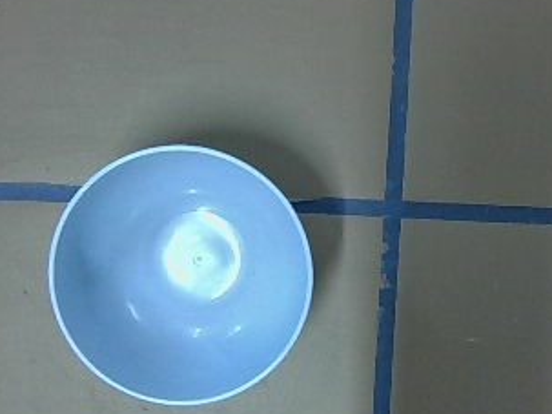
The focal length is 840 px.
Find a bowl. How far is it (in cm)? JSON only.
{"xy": [179, 267], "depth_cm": 49.1}
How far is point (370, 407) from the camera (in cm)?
50.2
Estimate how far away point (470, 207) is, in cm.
49.2
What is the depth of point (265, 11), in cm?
48.5
